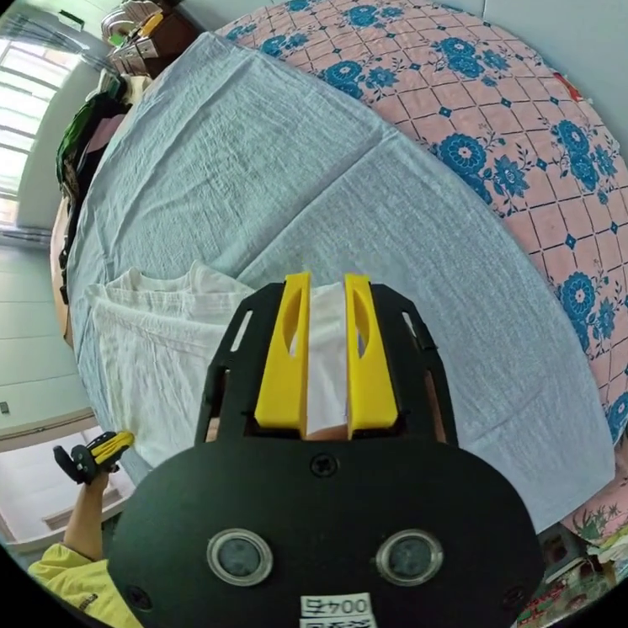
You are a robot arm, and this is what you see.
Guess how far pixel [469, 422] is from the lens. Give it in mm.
207 millimeters

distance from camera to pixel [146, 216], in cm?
36.3 centimeters

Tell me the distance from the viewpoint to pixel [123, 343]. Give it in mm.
405 millimeters

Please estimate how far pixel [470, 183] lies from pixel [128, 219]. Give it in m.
0.608 meters

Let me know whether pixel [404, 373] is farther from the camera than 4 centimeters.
yes

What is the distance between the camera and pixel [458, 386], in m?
0.210 meters

